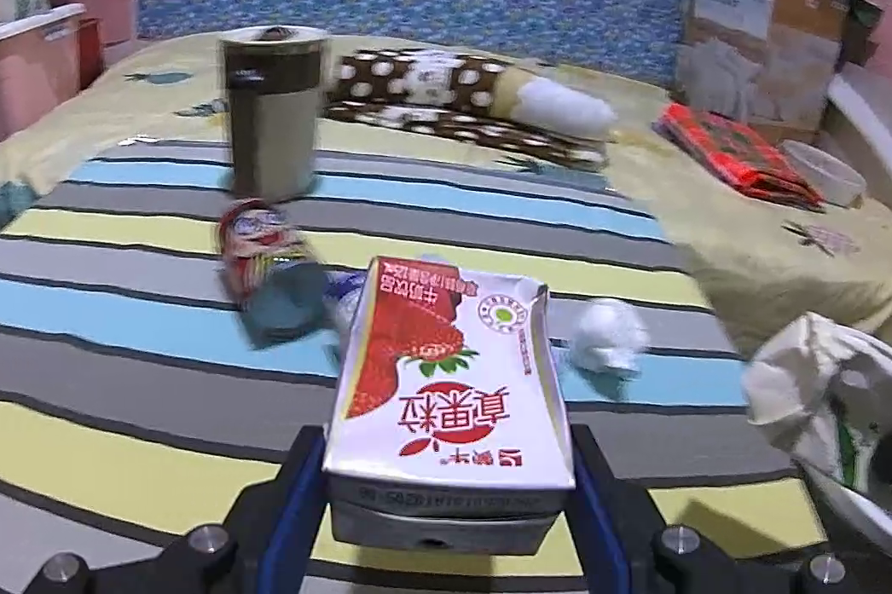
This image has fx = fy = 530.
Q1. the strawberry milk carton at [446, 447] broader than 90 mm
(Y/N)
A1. N

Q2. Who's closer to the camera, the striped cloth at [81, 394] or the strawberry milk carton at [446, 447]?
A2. I'd say the strawberry milk carton.

